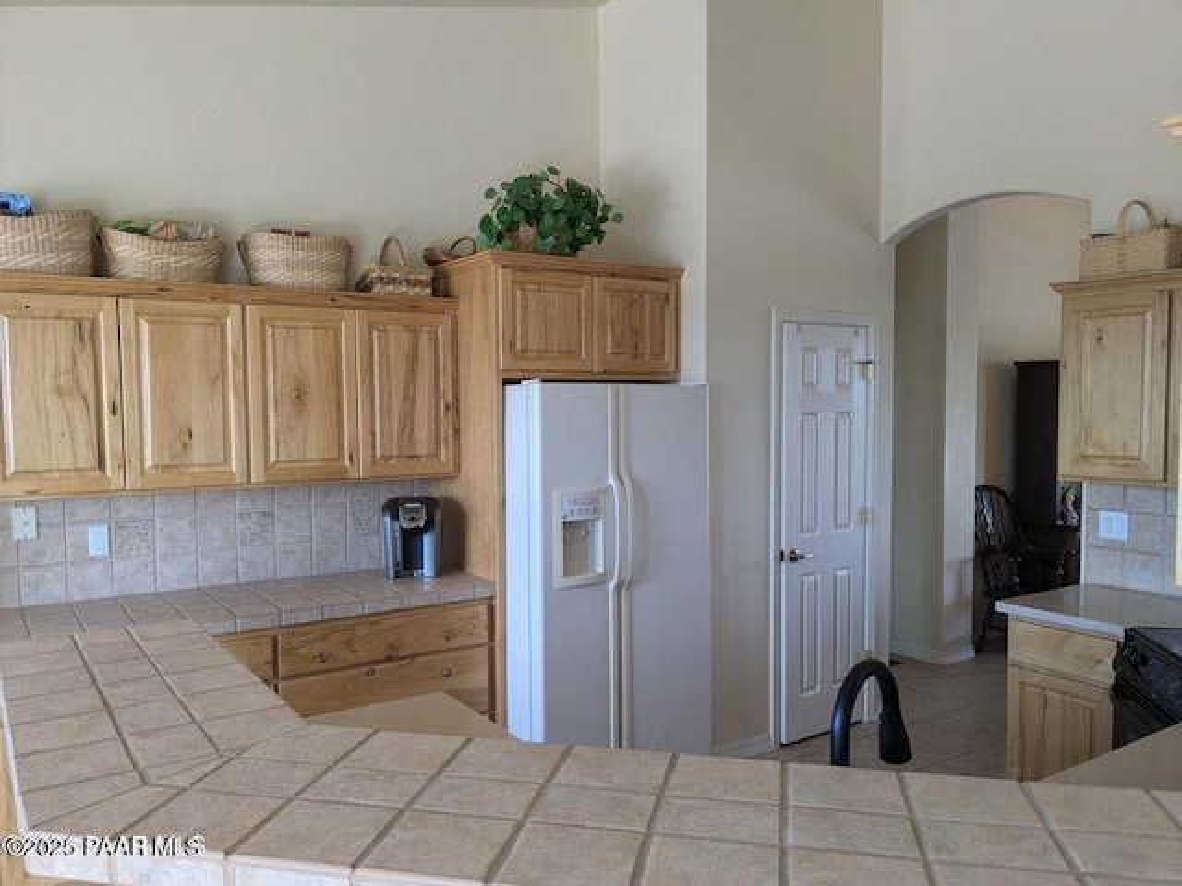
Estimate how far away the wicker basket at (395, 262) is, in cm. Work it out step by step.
Opposite edges: (354, 285), (432, 285)
Real size ≈ 32.3 cm
Size in the image = 432 − 354 = 78 px
Focal length ≈ 910 px
Depth = focal length × real size ÷ size in the image = 910 × 32.3 ÷ 78 = 376.8 cm
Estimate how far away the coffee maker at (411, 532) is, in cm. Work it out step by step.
Opposite edges: (411, 495), (411, 577)
Real size ≈ 33.8 cm
Size in the image = 577 − 495 = 82 px
Depth = focal length × real size ÷ size in the image = 910 × 33.8 ÷ 82 = 375.1 cm
